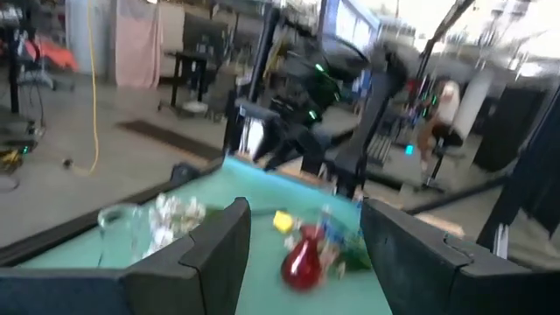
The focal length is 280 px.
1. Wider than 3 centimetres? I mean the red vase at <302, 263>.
yep
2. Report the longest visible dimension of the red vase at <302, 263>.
9.2 centimetres
